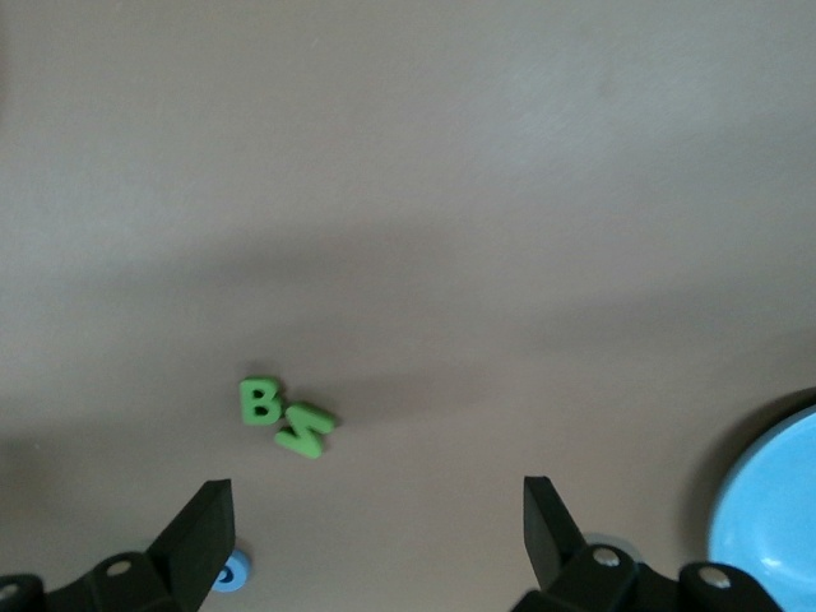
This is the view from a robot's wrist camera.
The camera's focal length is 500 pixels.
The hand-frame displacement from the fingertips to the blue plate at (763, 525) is 25.4 cm to the right, 10.9 cm down and 15.7 cm forward.
